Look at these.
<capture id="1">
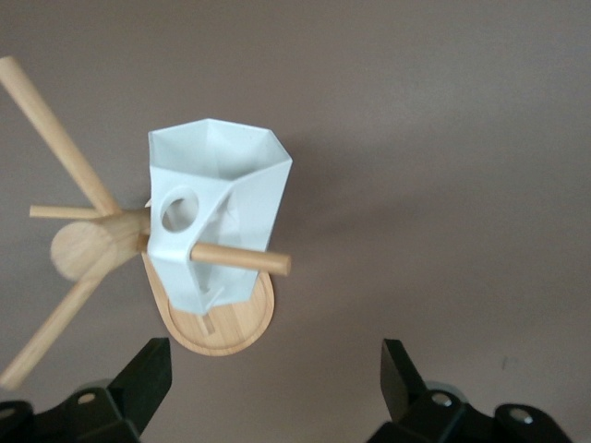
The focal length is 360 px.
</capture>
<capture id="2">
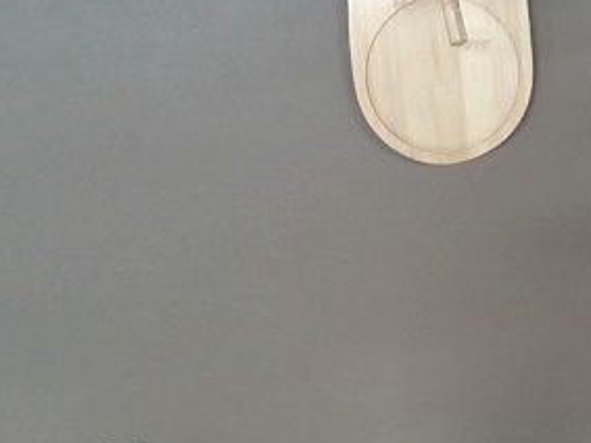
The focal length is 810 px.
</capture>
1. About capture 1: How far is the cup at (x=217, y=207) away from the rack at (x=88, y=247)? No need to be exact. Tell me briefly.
Approximately 6 centimetres.
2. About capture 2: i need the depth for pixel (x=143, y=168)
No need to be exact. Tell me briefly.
Somewhere near 68 centimetres.
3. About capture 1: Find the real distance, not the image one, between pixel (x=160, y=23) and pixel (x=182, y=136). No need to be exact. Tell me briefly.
Straight line: 27 centimetres.
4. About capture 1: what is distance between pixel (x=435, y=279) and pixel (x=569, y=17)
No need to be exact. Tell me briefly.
Straight line: 39 centimetres.
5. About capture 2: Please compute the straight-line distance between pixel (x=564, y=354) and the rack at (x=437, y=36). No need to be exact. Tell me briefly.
Close to 28 centimetres.
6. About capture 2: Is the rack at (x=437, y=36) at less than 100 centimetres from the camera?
Yes.
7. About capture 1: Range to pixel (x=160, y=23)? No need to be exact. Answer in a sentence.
It's roughly 40 centimetres from the lens.
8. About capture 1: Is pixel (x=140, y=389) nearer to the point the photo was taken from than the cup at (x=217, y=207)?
Yes.
